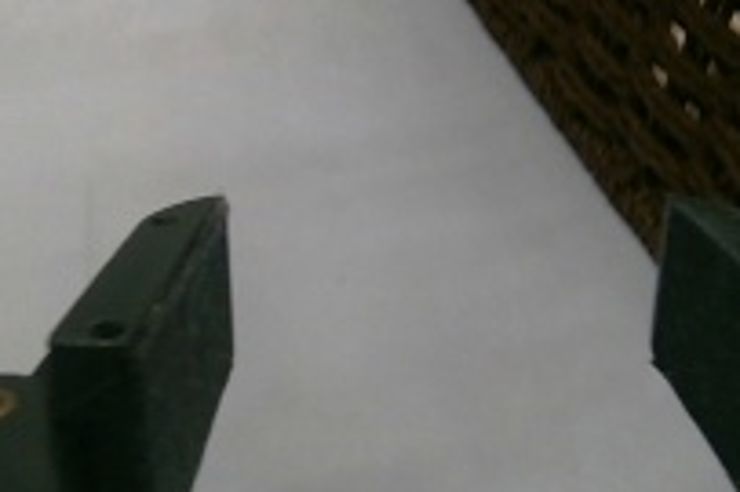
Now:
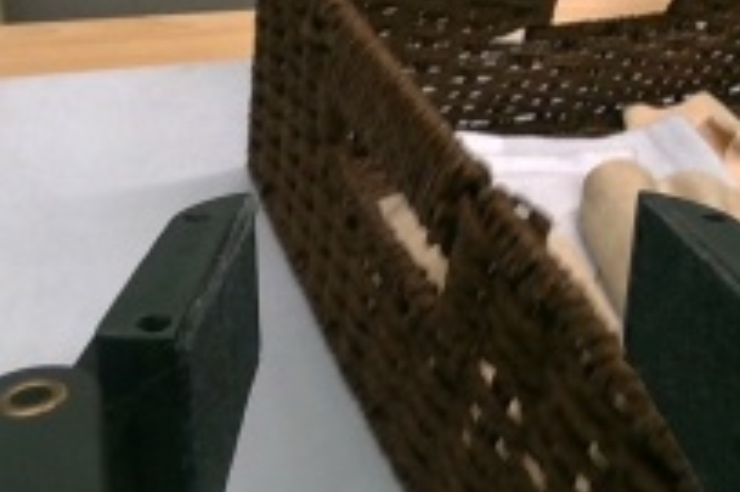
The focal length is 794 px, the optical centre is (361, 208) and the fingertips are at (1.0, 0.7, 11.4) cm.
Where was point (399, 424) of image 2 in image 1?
[571, 54]
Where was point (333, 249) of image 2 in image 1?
out of view
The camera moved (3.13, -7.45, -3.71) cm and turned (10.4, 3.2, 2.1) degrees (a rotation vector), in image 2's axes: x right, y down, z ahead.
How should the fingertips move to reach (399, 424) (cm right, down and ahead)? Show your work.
Same point in image 1: (571, 54)
Lens distortion: small
With the camera's turn undone = (571, 54) rotated by (-10.4, -3.2, -2.1) degrees = (518, 195)
Disparity in y = 195 - 424 = -229 px
Pixels from centre = 195 - 208 = -13 px
Depth = (focal length * move down - pixels from centre * move ahead) / disparity = (794 * (-7.45) - (-13) * (-3.71)) / (-229) = (-5915.3 - 48.23) / (-229) = -5963.53 / (-229) = 26.0 cm
Right of the camera = (x - centre x) * depth / focal length = (399 - 361) * 26.0 / 794 = 1.2 cm
Down from the camera = (y - centre y) * depth / focal length = (424 - 208) * 26.0 / 794 = 7.1 cm
Offset = (right, down, depth) - fingertips = (1.2, 7.1, 26.0) - (1.0, 0.7, 11.4) = (0.2, 6.4, 14.6) cm
Between the fingers? no
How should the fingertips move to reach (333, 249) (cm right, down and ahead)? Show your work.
Same point in image 1: out of view, so can't triangulate
Estimated depth ~ 28.8 cm
Right of the camera = (x - centre x) * depth / focal length = (333 - 361) * 28.8 / 794 = -1.0 cm
Down from the camera = (y - centre y) * depth / focal length = (249 - 208) * 28.8 / 794 = 1.5 cm
Offset = (right, down, depth) - fingertips = (-1.0, 1.5, 28.8) - (1.0, 0.7, 11.4) = (-2.0, 0.8, 17.4) cm
Between the fingers? no
